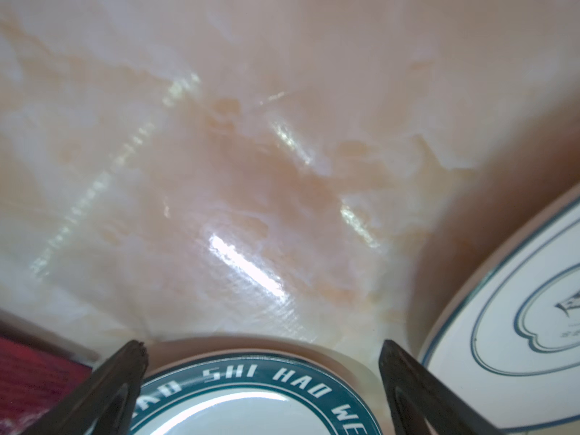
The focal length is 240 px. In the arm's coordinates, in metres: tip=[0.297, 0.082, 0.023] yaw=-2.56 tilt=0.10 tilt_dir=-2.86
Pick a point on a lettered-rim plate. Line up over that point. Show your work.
Lettered-rim plate: pixel (257, 411)
Spot straight below the gripper: (256, 326)
Offset right in the image ≈ -0.001 m
Offset up in the image ≈ -0.051 m
Image right, in the arm's axes = (cos(yaw), sin(yaw)) = (cos(-2.56), sin(-2.56)) = (-0.836, -0.549)
Image up, in the arm's axes = (-sin(yaw), cos(yaw)) = (0.549, -0.836)
Move = offset right × image right + offset up × image up = -0.001 × (-0.836, -0.549) + (-0.051) × (0.549, -0.836) = (-0.027, 0.043) m
Target = tip + move = (0.297, 0.082) + (-0.027, 0.043) = (0.270, 0.125) m
Distance to move = √((-0.027)² + 0.043²) = 0.051 m
Lined up before moving (within 0.02 m)? 0.051 ≥ 0.02, so no
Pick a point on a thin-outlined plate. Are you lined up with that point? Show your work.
Thin-outlined plate: pixel (539, 319)
Spot straight below the gripper: (256, 326)
Offset right in the image ≈ 0.133 m
Offset up in the image ≈ -0.006 m, ignoring height (the point only appears above the landing spot because of the viewpoint)
Image right, in the arm's axes = (cos(yaw), sin(yaw)) = (cos(-2.56), sin(-2.56)) = (-0.836, -0.549)
Image up, in the arm's axes = (-sin(yaw), cos(yaw)) = (0.549, -0.836)
Move = offset right × image right + offset up × image up = 0.133 × (-0.836, -0.549) + (-0.006) × (0.549, -0.836) = (-0.114, -0.068) m
Target = tip + move = (0.297, 0.082) + (-0.114, -0.068) = (0.183, 0.014) m
Distance to move = √((-0.114)² + (-0.068)²) = 0.133 m
Lined up (within 0.02 m)? 0.133 ≥ 0.02, so no
